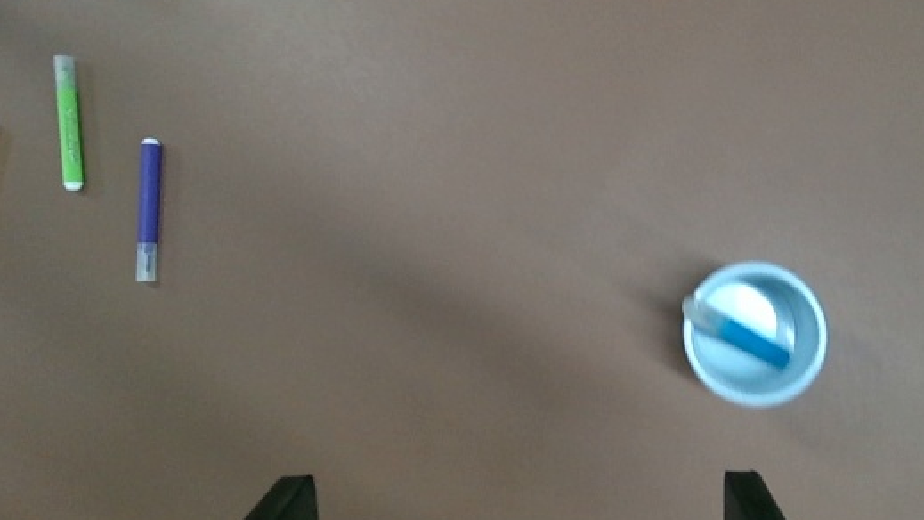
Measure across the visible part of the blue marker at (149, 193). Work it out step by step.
Physical size ≈ 12.9 cm
Edges: (146, 282), (152, 140)
Size in pixels = √((152 − 146)² + (282 − 140)²) = 142 px
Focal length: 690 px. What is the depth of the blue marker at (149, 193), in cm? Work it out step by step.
Depth = focal length × physical size ÷ size in pixels = 690 × 12.9 ÷ 142 = 62.7 cm
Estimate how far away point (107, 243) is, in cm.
63.2
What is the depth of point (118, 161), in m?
0.638
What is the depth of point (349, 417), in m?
0.577
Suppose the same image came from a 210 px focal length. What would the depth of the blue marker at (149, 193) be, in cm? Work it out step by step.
Depth = focal length × physical size ÷ size in pixels = 210 × 12.9 ÷ 142 = 19.1 cm
